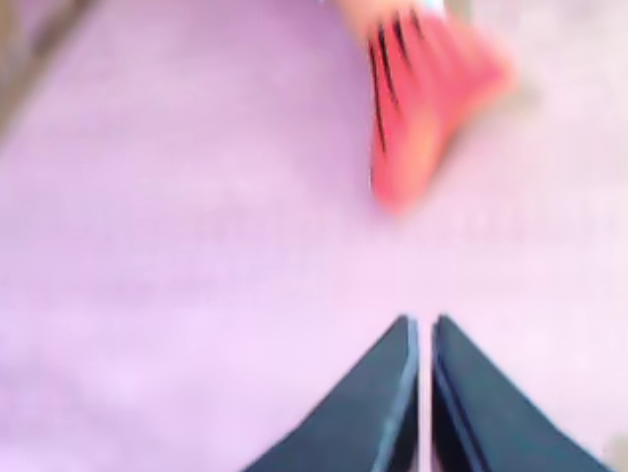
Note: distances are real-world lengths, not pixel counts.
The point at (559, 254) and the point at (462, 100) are 5.4cm apart.
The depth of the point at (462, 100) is 26.1cm.
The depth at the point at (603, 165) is 25.8cm.
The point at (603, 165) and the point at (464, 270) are 5.4cm apart.
